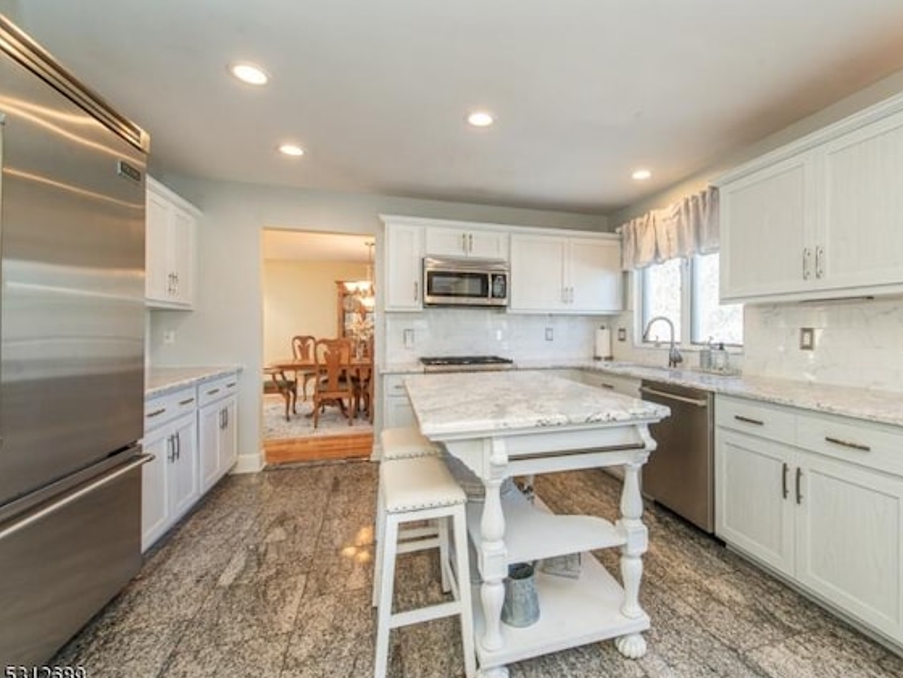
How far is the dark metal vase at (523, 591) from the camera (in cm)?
168.9
